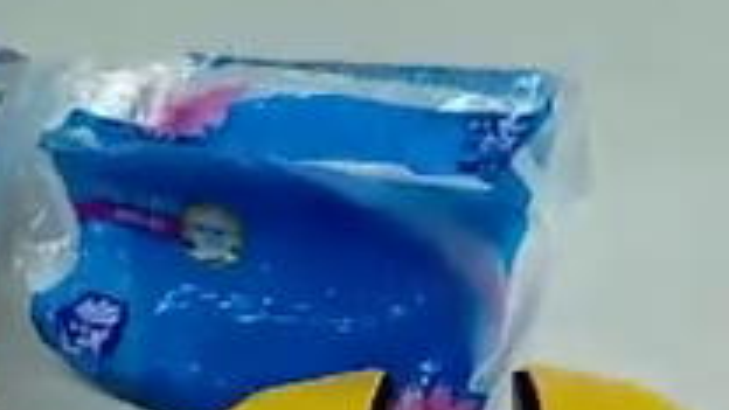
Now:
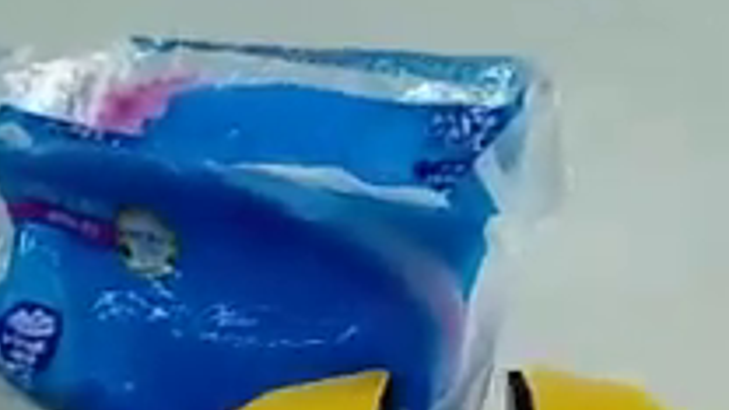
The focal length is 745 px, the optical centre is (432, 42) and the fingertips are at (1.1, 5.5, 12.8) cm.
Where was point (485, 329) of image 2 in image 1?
[525, 306]
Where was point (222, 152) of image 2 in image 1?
[286, 150]
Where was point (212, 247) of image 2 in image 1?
[276, 237]
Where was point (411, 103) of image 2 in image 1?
[450, 112]
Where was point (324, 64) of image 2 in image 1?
[369, 78]
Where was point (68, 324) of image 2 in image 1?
[134, 313]
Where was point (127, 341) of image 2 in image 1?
[193, 328]
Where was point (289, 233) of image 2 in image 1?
[350, 220]
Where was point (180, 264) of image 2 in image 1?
[244, 254]
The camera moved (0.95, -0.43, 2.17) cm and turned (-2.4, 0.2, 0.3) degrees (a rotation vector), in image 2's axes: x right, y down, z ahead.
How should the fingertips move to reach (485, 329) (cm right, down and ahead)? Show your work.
Same point in image 1: (525, 306)
Lens distortion: large, but it has little effect on this depth
With the camera's turn undone = (525, 306) rotated by (2.4, -0.2, -0.3) degrees = (522, 271)
Parallax in y = 271 − 329 = -58 px
Pixels from centre = 271 − 42 = 229 px
Depth = (focal length × move down − pixels from centre × move ahead) / parallax = (745 × (-0.43) − 229 × 2.17) / (-58) = (-320.35 − 496.93) / (-58) = -817.28 / (-58) = 14.1 cm
Right of the camera ≈ 1.1 cm
Down from the camera ≈ 5.7 cm
Offset = (right, down, depth) − fingertips = (1.1, 5.7, 14.1) − (1.1, 5.5, 12.8) = (0.0, 0.2, 1.3) cm
If I closed now, would that point be between the fingertips? maybe
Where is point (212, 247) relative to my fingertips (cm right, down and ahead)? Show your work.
Same point in image 1: (276, 237)
Lens distortion: too large to triangulate
Depth by eye ≈ 15.0 cm
Right of the camera ≈ -4.7 cm
Down from the camera ≈ 4.4 cm
Offset = (right, down, depth) − fingertips = (-4.7, 4.4, 15.0) − (1.1, 5.5, 12.8) = (-5.8, -1.1, 2.2) cm
If I closed now, would that point be between the fingertips? no
